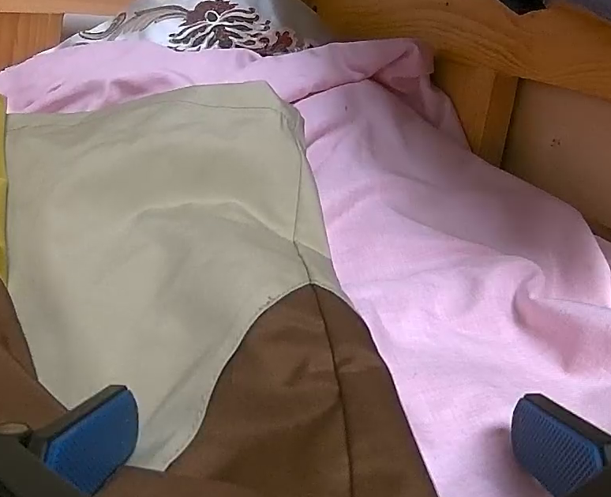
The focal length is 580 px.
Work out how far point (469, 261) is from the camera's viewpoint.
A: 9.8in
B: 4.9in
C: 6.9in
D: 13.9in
A
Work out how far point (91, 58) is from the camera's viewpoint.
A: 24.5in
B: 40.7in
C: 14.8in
C
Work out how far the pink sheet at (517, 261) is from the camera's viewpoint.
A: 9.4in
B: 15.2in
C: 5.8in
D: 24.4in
A
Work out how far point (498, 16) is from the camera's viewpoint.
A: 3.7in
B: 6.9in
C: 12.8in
C
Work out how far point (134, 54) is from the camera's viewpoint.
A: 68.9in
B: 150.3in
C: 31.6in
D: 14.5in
D
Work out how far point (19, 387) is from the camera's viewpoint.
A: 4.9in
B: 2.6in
A
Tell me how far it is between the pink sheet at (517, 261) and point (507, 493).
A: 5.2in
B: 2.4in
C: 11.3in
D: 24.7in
A
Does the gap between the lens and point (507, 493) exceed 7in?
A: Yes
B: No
B
